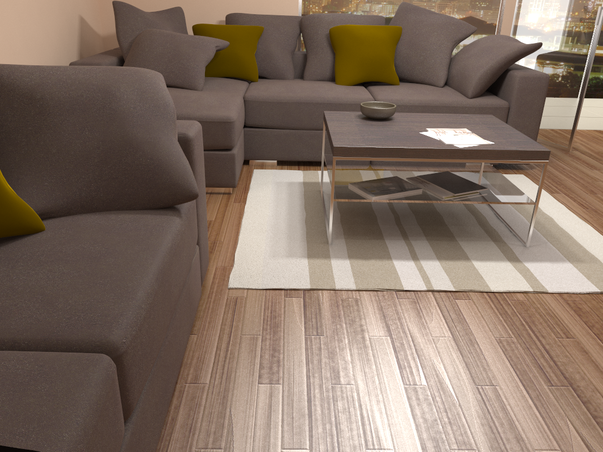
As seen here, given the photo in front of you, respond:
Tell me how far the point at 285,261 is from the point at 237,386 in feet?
3.05

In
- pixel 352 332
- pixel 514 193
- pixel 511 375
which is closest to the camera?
pixel 511 375

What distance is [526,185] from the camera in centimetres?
385

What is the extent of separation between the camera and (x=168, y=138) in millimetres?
1890

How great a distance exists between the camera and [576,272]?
104 inches

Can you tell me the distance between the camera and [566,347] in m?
2.08

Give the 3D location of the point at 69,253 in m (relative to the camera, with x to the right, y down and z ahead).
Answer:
(-0.65, 0.08, 1.47)

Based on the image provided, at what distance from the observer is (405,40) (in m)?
4.44

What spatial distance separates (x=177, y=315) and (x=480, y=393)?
3.55 feet

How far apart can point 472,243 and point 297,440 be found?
1.71 m

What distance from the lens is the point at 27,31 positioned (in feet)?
11.8

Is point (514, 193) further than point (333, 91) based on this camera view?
No

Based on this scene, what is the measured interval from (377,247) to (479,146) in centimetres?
74

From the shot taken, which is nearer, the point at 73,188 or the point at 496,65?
the point at 73,188

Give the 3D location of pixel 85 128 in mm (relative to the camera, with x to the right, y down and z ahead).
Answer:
(-721, -326, 1745)

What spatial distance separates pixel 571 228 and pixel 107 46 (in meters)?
4.40

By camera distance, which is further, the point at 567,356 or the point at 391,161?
the point at 391,161

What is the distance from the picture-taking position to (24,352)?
1.10 m

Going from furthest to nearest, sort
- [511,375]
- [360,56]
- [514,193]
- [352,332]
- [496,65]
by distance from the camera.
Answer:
[360,56] → [496,65] → [514,193] → [352,332] → [511,375]

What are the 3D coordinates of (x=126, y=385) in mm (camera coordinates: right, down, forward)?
(-405, 368, 1208)

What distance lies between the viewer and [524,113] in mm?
3982

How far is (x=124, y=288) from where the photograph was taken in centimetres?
135

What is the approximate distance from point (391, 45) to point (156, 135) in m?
3.07
